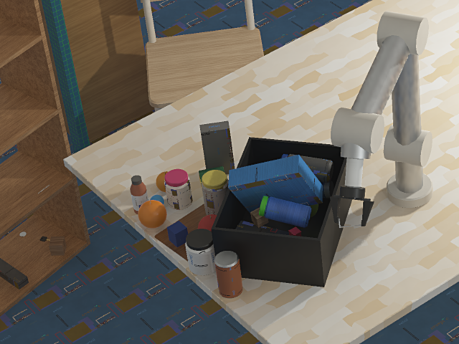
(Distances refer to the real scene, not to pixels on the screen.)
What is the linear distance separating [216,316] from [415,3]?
127.4 centimetres

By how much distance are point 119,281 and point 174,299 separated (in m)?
0.235

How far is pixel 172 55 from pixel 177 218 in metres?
1.485

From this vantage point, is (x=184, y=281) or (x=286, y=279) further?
(x=184, y=281)

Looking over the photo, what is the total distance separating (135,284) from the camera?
218.86 inches

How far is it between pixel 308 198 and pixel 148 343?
127.8cm

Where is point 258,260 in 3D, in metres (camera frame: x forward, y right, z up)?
(4.187, 0.078, -0.239)

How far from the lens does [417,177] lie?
4366 mm

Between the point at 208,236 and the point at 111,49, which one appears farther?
the point at 111,49

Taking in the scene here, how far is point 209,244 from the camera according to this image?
4.209m

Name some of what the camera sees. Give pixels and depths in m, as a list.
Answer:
- box (275, 183): 4.212 m

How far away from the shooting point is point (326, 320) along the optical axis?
160.94 inches

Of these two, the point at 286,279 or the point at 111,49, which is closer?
the point at 286,279

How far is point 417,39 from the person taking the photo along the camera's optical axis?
4026 millimetres

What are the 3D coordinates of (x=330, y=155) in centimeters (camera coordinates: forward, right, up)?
(439.9, 28.8, 4.8)

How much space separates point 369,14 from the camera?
16.945 ft

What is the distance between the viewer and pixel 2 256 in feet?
18.782

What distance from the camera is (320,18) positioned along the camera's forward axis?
6.741m
